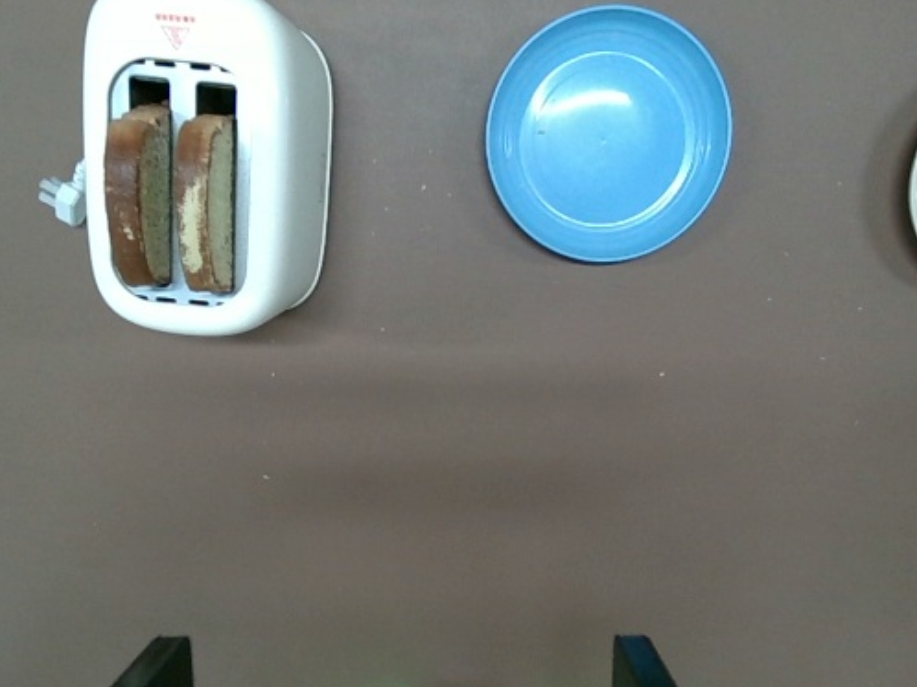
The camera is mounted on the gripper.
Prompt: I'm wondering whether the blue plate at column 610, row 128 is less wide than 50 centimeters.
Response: yes

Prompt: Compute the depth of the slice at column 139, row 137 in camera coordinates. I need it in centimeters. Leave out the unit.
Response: 40.2

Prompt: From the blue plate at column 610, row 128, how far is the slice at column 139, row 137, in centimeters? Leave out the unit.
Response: 36.8

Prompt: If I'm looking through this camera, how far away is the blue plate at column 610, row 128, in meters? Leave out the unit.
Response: 0.589

